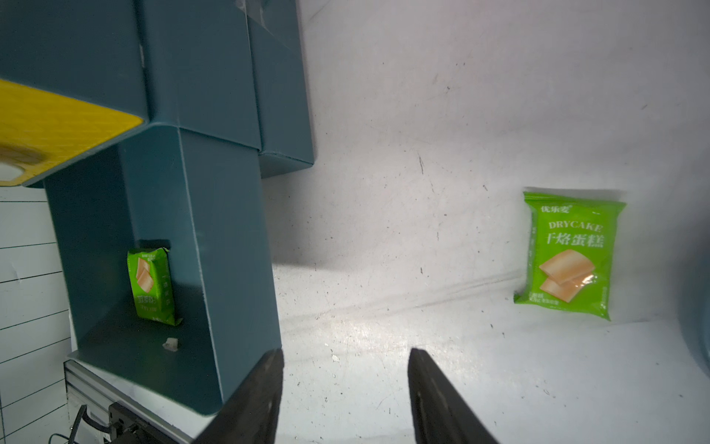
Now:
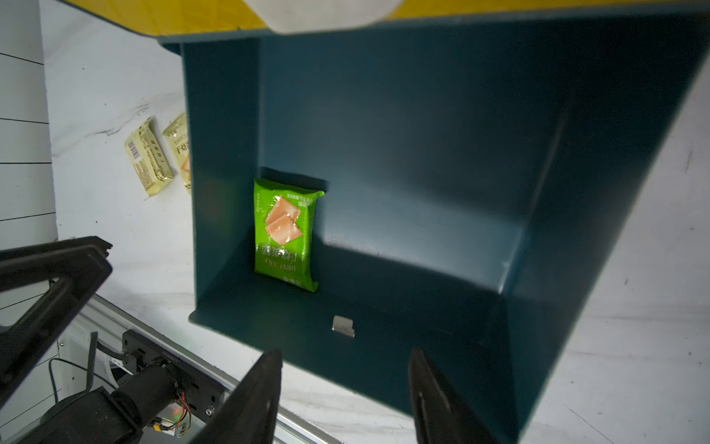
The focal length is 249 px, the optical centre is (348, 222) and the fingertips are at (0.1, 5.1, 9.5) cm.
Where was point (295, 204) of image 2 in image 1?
[146, 261]
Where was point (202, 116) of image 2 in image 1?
[63, 219]
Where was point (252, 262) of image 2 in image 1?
[135, 310]
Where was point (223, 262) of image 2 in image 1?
[104, 314]
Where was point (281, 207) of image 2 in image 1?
[141, 265]
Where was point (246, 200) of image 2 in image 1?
[122, 267]
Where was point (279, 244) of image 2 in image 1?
[146, 293]
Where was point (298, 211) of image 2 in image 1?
[148, 265]
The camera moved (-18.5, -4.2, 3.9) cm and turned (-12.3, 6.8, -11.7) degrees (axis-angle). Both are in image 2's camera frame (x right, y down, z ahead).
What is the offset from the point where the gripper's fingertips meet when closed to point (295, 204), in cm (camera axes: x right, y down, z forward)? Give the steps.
Same point in image 1: (146, 261)
Lens distortion: small
With the camera's turn undone = (146, 261) rotated by (12.3, -6.8, 11.7) degrees = (91, 159)
Parallax in x = 91 − 295 = -204 px
Pixels from centre = 91 − 348 = -257 px
Depth = (focal length × move right − pixels from centre × move ahead) ÷ parallax = (249 × (-18.5) − (-257) × 3.9) ÷ (-204) = (-4606.5 − (-1002.3)) ÷ (-204) = -3604.2 ÷ (-204) = 17.7 cm
Right of the camera = (x − centre x) × depth ÷ focal length = (295 − 348) × 17.7 ÷ 249 = -3.8 cm
Down from the camera = (y − centre y) × depth ÷ focal length = (204 − 222) × 17.7 ÷ 249 = -1.3 cm
Offset = (right, down, depth) − fingertips = (-3.8, -1.3, 17.7) − (0.1, 5.1, 9.5) = (-3.9, -6.4, 8.2) cm
If I closed now, would that point be between the fingertips? no
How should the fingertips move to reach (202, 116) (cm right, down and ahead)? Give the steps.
Same point in image 1: (63, 219)
Lens distortion: small
With the camera's turn undone = (63, 219) rotated by (12.3, -6.8, 11.7) degrees = (-23, 84)
Parallax in x = -23 − 202 = -225 px
Pixels from centre = -23 − 348 = -371 px
Depth = (focal length × move right − pixels from centre × move ahead) ÷ parallax = (249 × (-18.5) − (-371) × 3.9) ÷ (-225) = (-4606.5 − (-1446.9)) ÷ (-225) = -3159.6 ÷ (-225) = 14.0 cm
Right of the camera ≈ -8.2 cm
Down from the camera ≈ -5.5 cm
Offset = (right, down, depth) − fingertips = (-8.2, -5.5, 14.0) − (0.1, 5.1, 9.5) = (-8.3, -10.6, 4.5) cm
If I closed now, would that point be between the fingertips? no
